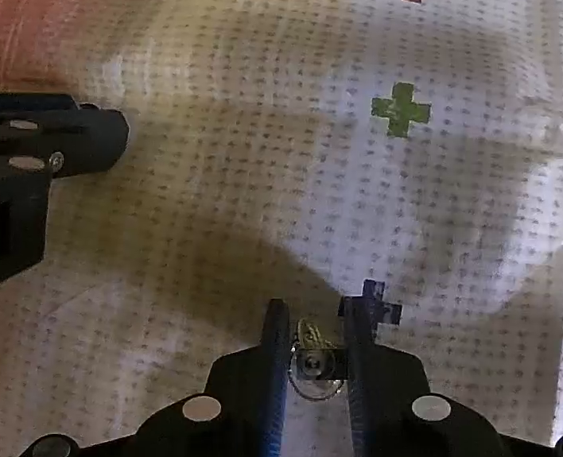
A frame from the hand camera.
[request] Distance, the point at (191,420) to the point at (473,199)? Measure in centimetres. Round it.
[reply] I'd say 9 centimetres.
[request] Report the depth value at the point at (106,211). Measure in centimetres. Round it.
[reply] About 14 centimetres from the camera.
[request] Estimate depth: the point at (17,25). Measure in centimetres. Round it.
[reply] Somewhere near 16 centimetres.
